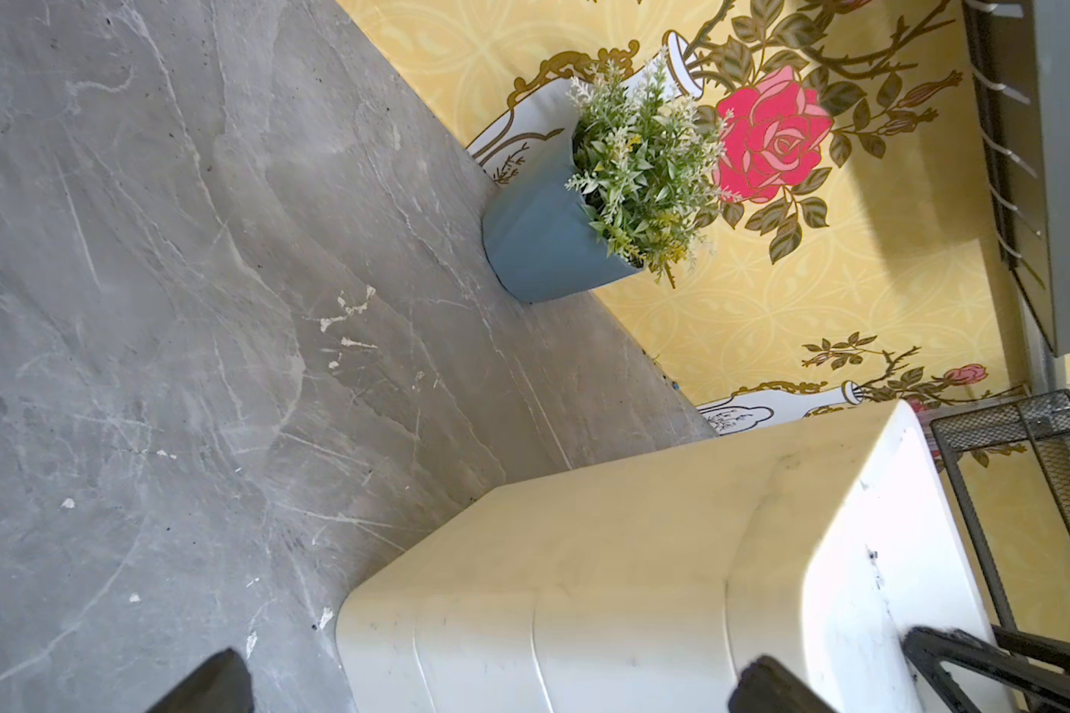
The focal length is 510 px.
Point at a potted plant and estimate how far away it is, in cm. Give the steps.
Location: (608, 210)
Edges: (545, 153), (691, 255)
Apparent size = √((691 - 545)² + (255 - 153)²) = 178 px
Physical size ≈ 14.4 cm
Distance = focal length × physical size / apparent size = 510 × 14.4 / 178 = 41.3 cm
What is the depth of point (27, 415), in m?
0.225
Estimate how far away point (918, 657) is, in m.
0.255
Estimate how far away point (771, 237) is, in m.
0.578
